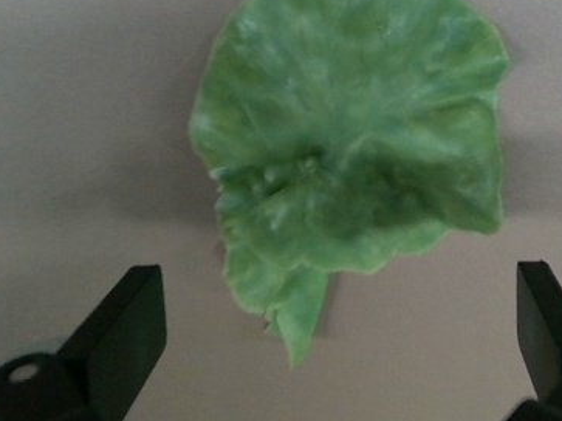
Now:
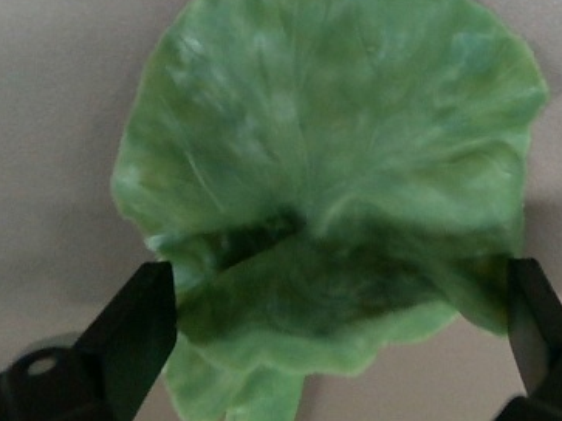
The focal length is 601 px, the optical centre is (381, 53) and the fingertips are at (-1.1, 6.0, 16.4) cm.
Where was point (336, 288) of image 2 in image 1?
[357, 206]
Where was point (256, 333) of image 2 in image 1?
[297, 239]
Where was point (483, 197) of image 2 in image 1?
[465, 137]
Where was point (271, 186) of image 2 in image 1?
[306, 129]
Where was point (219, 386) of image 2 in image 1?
[267, 282]
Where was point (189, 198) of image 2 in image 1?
[246, 138]
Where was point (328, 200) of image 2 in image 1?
[349, 139]
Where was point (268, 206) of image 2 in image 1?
[304, 145]
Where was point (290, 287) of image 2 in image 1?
[322, 205]
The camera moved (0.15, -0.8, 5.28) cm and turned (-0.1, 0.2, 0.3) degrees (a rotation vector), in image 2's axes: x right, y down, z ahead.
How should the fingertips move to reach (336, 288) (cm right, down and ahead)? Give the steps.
Same point in image 1: (357, 206)
Lens distortion: small
With the camera's turn undone = (357, 206) rotated by (0.1, -0.2, -0.3) degrees = (356, 205)
Shift in y = 205 − 288 = -83 px
Pixels from centre = 205 − 53 = 152 px
Depth = (focal length × move down − pixels from centre × move ahead) / shift = (601 × (-0.8) − 152 × 5.28) / (-83) = (-480.8 − 802.56) / (-83) = -1283.36 / (-83) = 15.5 cm
Right of the camera = (x − centre x) × depth / focal length = (336 − 381) × 15.5 / 601 = -1.2 cm
Down from the camera = (y − centre y) × depth / focal length = (288 − 53) × 15.5 / 601 = 6.1 cm
Offset = (right, down, depth) − fingertips = (-1.2, 6.1, 15.5) − (-1.1, 6.0, 16.4) = (-0.1, 0.1, -0.9) cm
Would closing now pinch that exact spot? yes
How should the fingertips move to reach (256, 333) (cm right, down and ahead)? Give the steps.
Same point in image 1: (297, 239)
Lens distortion: small
With the camera's turn undone = (297, 239) rotated by (0.1, -0.2, -0.3) degrees = (296, 238)
Shift in y = 238 − 333 = -95 px
Pixels from centre = 238 − 53 = 185 px
Depth = (focal length × move down − pixels from centre × move ahead) / shift = (601 × (-0.8) − 185 × 5.28) / (-95) = (-480.8 − 976.8) / (-95) = -1457.6 / (-95) = 15.3 cm
Right of the camera = (x − centre x) × depth / focal length = (256 − 381) × 15.3 / 601 = -3.2 cm
Down from the camera = (y − centre y) × depth / focal length = (333 − 53) × 15.3 / 601 = 7.1 cm
Offset = (right, down, depth) − fingertips = (-3.2, 7.1, 15.3) − (-1.1, 6.0, 16.4) = (-2.1, 1.1, -1.1) cm
Would closing now pinch that exact spot? maybe
